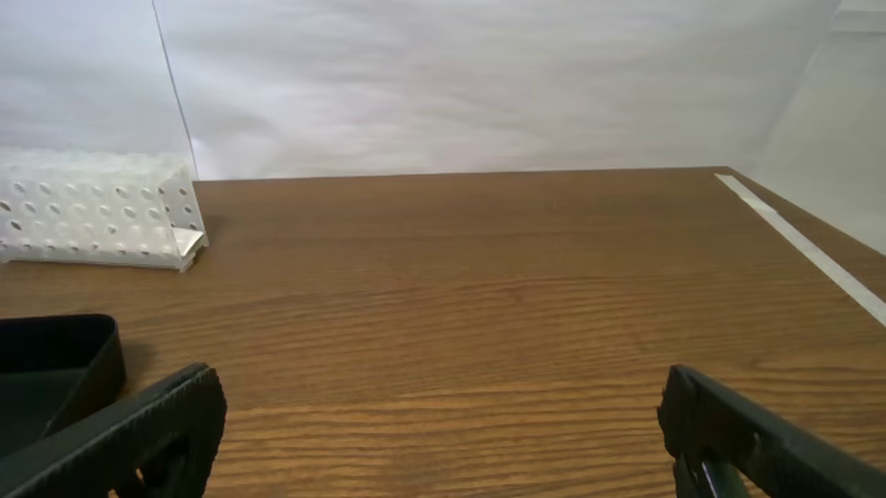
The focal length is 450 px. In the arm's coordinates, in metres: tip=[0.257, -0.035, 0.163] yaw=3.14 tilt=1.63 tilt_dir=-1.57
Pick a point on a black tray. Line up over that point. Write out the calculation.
Black tray: at (62, 372)
Spot straight below the gripper: below the image
Offset right in the image ~ -0.273 m
Offset up in the image ~ 0.140 m
Image right, in the arm's axes = (cos(yaw), sin(yaw)) = (cos(3.14), sin(3.14)) = (-1.000, 0.002)
Image up, in the arm's axes = (-sin(yaw), cos(yaw)) = (-0.002, -1.000)
Move = offset right * image right + offset up * image up = -0.273 * (-1.000, 0.002) + 0.140 * (-0.002, -1.000) = (0.273, -0.141) m
Goal = tip + move = (0.257, -0.035) + (0.273, -0.141) = (0.530, -0.176) m
Length of the move = sqrt(0.273**2 + (-0.141)**2) = 0.307 m
Lined up before the move (within 0.02 m)? 0.307 >= 0.02, so no
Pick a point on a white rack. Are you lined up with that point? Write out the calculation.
White rack: at (100, 208)
Spot straight below the gripper: below the image
Offset right in the image ~ -0.329 m
Offset up in the image ~ 0.281 m
Image right, in the arm's axes = (cos(yaw), sin(yaw)) = (cos(3.14), sin(3.14)) = (-1.000, 0.002)
Image up, in the arm's axes = (-sin(yaw), cos(yaw)) = (-0.002, -1.000)
Move = offset right * image right + offset up * image up = -0.329 * (-1.000, 0.002) + 0.281 * (-0.002, -1.000) = (0.328, -0.282) m
Goal = tip + move = (0.257, -0.035) + (0.328, -0.282) = (0.585, -0.317) m
Length of the move = sqrt(0.328**2 + (-0.282)**2) = 0.433 m
Lined up (within 0.02 m)? 0.433 >= 0.02, so no
